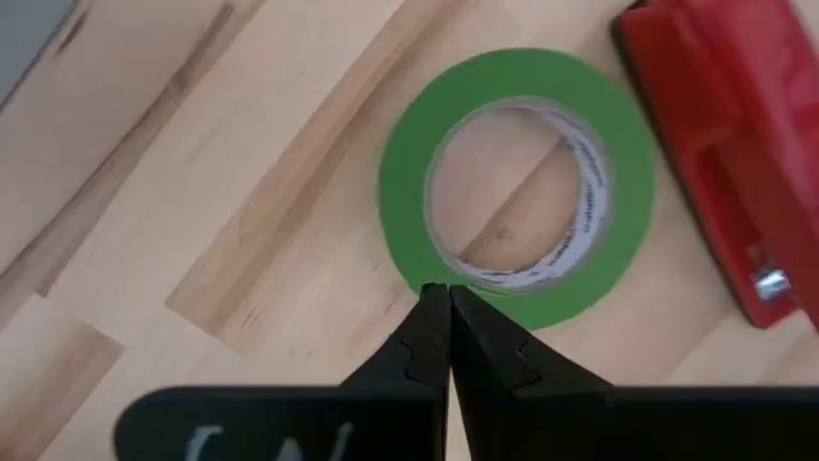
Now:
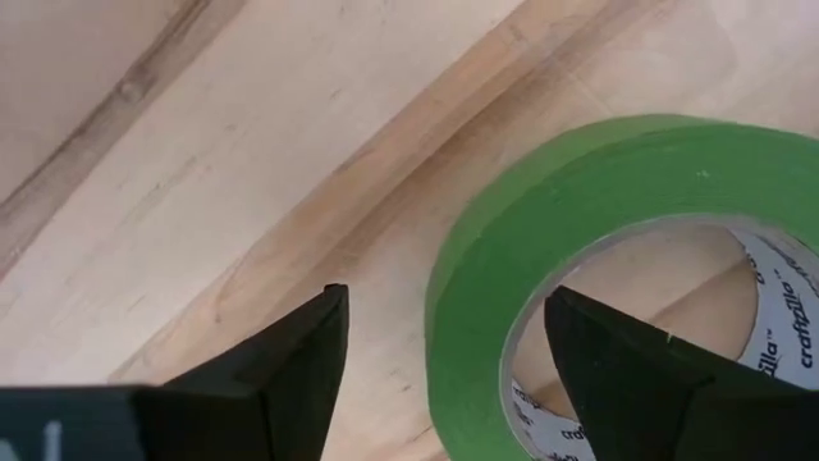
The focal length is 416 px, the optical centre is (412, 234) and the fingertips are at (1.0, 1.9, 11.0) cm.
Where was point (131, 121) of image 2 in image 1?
[174, 109]
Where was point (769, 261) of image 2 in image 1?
[567, 131]
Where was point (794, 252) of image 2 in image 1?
[566, 117]
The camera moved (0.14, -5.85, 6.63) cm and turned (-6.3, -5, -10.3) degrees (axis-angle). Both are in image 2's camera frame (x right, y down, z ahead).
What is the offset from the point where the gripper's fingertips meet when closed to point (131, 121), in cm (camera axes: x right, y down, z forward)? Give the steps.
In image 1: (174, 109)
Lens distortion: small
Corrected for the turn = (174, 109) rotated by (6.3, 5, 10.3) degrees = (240, 26)
Shift in x = 240 - 131 = 109 px
Pixels from centre = 240 - 412 = -172 px
Depth = (focal length * move right - pixels from centre * move ahead) / shift = (416 * 0.14 - (-172) * 6.63) / 109 = (58.24 - (-1140.36)) / 109 = 1198.6 / 109 = 11.0 cm
Right of the camera ≈ -7.6 cm
Down from the camera ≈ -3.0 cm
Offset = (right, down, depth) - fingertips = (-7.6, -3.0, 11.0) - (1.0, 1.9, 11.0) = (-8.6, -4.9, 0.0) cm
Between the fingers? no
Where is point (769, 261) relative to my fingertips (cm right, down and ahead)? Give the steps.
In image 1: (567, 131)
Lens distortion: small
Corrected for the turn = (567, 131) rotated by (6.3, 5, 10.3) degrees = (637, 111)
Shift in y = 111 - 261 = -150 px
Pixels from centre = 111 - 234 = -123 px
Depth = (focal length * move down - pixels from centre * move ahead) / shift = (416 * (-5.85) - (-123) * 6.63) / (-150) = (-2433.6 - (-815.49)) / (-150) = -1618.11 / (-150) = 10.8 cm
Right of the camera = (x - centre x) * depth / focal length = (769 - 412) * 10.8 / 416 = 9.3 cm
Down from the camera = (y - centre y) * depth / focal length = (261 - 234) * 10.8 / 416 = 0.7 cm
Offset = (right, down, depth) - fingertips = (9.3, 0.7, 10.8) - (1.0, 1.9, 11.0) = (8.3, -1.2, -0.2) cm
Between the fingers? no
